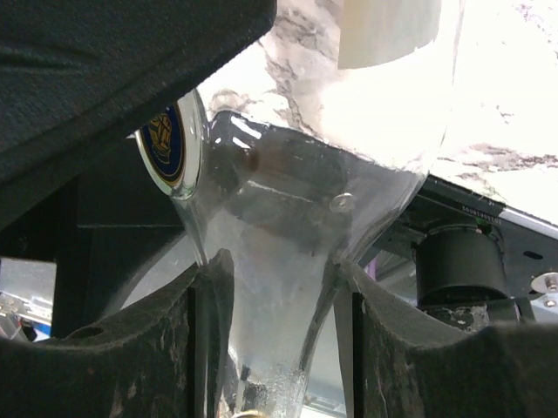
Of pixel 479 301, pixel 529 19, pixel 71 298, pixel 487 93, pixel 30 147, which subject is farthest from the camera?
pixel 479 301

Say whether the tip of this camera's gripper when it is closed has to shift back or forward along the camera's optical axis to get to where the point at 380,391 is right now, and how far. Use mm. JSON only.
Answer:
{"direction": "back", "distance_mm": 82}

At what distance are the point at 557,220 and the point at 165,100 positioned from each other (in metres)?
0.306

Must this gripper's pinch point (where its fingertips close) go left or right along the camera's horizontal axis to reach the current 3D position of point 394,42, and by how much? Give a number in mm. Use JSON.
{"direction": "right", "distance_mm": 45}

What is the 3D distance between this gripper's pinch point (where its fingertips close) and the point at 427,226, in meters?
0.185

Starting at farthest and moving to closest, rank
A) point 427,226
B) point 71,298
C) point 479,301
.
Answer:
point 427,226 > point 479,301 > point 71,298

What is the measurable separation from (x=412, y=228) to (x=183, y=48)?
26.8cm

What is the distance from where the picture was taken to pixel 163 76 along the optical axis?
6.2 centimetres

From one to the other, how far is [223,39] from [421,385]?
0.063 metres

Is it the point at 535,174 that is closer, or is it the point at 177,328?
the point at 177,328

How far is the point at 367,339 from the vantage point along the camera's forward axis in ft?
0.262

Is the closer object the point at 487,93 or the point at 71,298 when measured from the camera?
the point at 71,298

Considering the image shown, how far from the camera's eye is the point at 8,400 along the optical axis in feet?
0.136

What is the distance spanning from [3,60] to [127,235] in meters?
0.099

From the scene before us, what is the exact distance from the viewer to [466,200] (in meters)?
0.276

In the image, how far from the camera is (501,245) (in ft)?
0.916

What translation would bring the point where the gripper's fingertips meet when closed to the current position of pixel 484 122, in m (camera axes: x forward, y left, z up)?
(0.080, -0.127, 0.073)

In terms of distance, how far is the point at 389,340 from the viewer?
0.208ft

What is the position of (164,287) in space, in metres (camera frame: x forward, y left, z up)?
(0.105, 0.031, -0.022)

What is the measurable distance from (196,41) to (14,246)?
0.102m

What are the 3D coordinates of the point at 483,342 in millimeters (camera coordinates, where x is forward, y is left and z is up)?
(37, -21, -14)

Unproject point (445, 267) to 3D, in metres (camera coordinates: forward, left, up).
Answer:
(0.263, -0.118, -0.042)

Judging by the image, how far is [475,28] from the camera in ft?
0.633

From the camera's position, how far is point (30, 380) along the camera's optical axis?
0.146ft

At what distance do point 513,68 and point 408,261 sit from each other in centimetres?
17.6

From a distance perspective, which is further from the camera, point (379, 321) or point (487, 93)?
point (487, 93)

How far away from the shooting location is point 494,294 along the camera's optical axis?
0.243m
